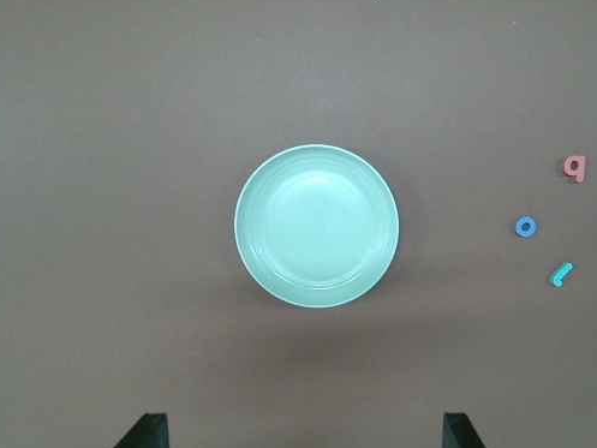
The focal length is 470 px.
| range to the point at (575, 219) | 56 cm |
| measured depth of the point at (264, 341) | 61 cm |
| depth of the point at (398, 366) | 60 cm |
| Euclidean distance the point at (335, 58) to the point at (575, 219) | 36 cm |
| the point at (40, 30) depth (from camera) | 59 cm |
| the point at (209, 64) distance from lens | 57 cm |
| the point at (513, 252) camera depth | 57 cm |
